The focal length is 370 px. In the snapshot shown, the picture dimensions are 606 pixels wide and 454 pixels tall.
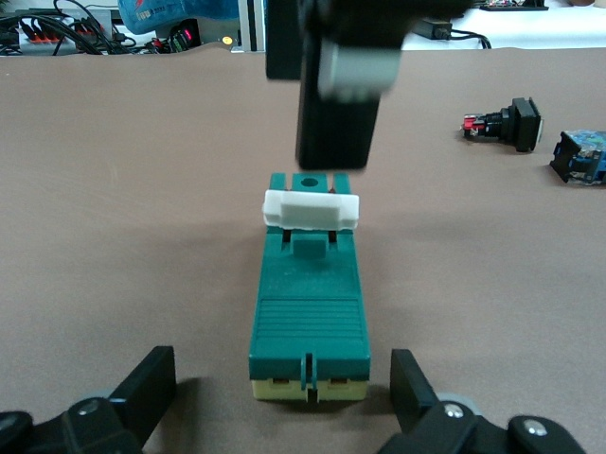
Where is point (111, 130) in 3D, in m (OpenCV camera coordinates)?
(-0.195, -0.101, 0.365)

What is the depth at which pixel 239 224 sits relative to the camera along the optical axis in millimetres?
238

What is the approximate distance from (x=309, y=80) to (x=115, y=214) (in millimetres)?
187

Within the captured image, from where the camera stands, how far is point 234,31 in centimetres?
68.5

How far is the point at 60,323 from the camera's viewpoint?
174 millimetres

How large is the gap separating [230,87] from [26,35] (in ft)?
1.507

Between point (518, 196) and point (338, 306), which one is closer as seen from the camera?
point (338, 306)

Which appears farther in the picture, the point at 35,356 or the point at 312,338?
the point at 35,356

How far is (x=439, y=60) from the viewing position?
59.5 cm

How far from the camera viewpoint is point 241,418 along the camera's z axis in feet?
0.455

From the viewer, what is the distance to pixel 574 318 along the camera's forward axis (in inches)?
6.95

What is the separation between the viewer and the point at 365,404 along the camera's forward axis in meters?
0.143

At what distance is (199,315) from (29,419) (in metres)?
0.084

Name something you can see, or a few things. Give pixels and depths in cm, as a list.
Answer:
- switch (307, 312): 14.2 cm

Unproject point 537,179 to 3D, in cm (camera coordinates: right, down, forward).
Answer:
(18.2, -4.1, 28.6)

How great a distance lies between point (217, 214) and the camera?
0.814 ft

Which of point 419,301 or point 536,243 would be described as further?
point 536,243

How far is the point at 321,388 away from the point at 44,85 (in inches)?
22.09
